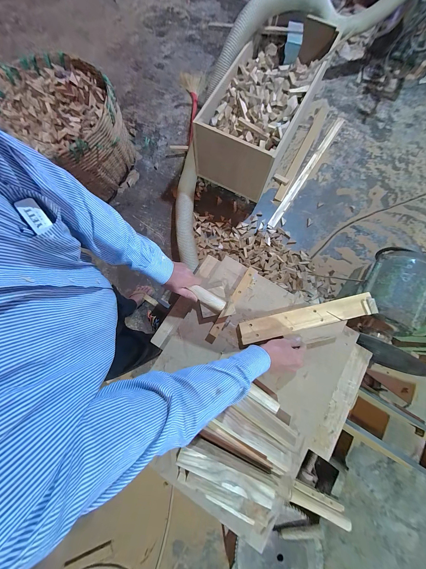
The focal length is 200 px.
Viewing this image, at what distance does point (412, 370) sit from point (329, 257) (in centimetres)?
112.0

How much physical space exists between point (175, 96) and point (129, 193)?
1143mm

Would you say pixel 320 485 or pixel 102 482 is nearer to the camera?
pixel 102 482

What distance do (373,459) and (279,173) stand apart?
90.75 inches

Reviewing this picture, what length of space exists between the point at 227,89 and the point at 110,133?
2.810 feet

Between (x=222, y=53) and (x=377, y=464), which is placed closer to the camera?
(x=377, y=464)

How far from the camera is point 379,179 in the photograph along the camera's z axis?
1.84 metres

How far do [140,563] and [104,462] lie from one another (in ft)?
5.50

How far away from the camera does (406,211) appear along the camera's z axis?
69.52 inches

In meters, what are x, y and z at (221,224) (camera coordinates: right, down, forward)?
(0.067, -0.492, 1.613)

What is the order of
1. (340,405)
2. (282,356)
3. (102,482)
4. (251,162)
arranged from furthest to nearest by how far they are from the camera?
(251,162) → (340,405) → (282,356) → (102,482)

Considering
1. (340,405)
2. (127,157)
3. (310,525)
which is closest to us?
(340,405)

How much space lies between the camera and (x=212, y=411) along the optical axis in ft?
1.23

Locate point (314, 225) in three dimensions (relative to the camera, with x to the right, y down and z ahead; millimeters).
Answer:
(855, -499, 1664)

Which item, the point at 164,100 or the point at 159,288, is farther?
the point at 164,100

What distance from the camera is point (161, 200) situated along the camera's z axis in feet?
5.56

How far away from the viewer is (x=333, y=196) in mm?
1764

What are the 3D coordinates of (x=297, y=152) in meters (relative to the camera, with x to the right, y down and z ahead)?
(0.803, -1.248, 1.870)

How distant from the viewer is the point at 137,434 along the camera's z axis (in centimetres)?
29.2

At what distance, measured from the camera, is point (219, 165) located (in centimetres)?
145.7

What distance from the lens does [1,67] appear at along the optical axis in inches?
49.00

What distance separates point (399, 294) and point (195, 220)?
53.02 inches

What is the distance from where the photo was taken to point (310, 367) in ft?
1.95
